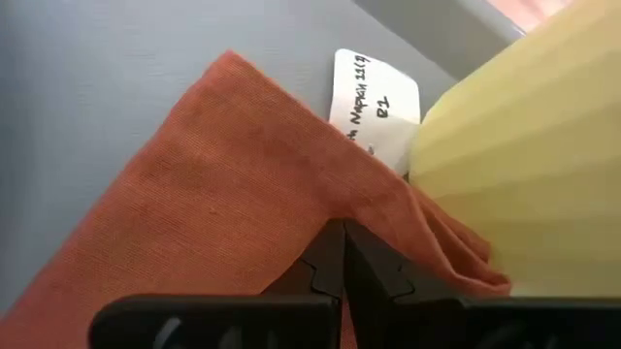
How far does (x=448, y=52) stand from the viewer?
13.5 cm

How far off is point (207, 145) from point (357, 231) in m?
0.055

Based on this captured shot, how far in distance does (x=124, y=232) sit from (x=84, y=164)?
2.7 cm

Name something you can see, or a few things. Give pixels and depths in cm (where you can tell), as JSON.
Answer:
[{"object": "cup", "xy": [525, 136]}, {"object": "white tag", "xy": [377, 97], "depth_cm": 12.1}]

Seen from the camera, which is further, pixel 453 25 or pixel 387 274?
pixel 453 25

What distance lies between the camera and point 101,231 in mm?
94

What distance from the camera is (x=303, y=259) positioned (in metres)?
0.074

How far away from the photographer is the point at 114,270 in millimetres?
94

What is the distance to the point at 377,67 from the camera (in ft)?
0.418

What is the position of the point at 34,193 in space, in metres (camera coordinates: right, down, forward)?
(-0.085, 0.005, 0.096)

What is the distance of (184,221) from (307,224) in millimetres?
39

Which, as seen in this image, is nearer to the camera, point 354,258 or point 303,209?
point 354,258

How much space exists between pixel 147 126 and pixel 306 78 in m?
0.060

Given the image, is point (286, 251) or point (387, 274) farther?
point (286, 251)

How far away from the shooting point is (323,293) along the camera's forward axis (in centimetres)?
5.8

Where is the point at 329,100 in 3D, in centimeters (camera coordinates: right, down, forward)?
(0.7, -3.0, 12.4)

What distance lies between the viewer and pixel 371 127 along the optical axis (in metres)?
0.117

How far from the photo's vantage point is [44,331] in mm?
89
